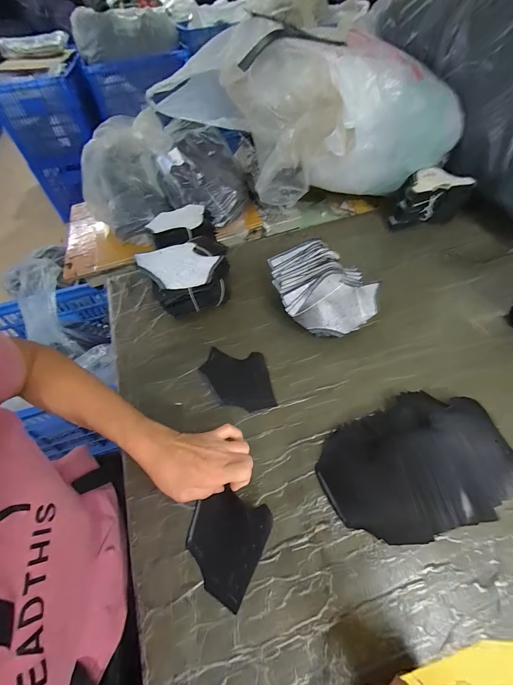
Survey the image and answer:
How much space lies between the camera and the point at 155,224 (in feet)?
2.005

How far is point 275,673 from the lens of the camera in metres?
0.294

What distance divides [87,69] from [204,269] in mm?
2192

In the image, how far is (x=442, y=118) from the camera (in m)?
0.613

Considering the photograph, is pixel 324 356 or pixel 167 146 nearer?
pixel 324 356

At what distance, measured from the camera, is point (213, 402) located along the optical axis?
1.524 feet

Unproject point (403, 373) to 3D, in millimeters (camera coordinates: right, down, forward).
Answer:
(237, 50, 485)

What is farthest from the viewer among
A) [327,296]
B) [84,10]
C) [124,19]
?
[84,10]

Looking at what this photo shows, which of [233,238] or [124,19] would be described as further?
[124,19]

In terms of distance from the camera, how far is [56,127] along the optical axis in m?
1.790

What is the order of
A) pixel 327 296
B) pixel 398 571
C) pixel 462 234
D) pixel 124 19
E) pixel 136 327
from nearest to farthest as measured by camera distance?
pixel 398 571 < pixel 327 296 < pixel 136 327 < pixel 462 234 < pixel 124 19

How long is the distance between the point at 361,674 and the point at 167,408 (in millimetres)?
363

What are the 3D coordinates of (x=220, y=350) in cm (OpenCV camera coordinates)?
(-6.2, 1.3, 51.7)

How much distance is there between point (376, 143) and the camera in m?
0.561

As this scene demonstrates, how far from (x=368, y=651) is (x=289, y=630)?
0.080 metres

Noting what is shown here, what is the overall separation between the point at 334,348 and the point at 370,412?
12.4 cm

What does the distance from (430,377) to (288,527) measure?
313 millimetres

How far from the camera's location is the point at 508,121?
0.579m

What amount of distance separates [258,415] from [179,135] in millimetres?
689

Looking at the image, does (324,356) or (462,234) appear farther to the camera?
(462,234)

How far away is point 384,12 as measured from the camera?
0.720 meters

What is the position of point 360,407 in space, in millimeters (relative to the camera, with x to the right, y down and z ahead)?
(156, 97, 452)

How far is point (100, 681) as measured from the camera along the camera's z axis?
0.321 meters
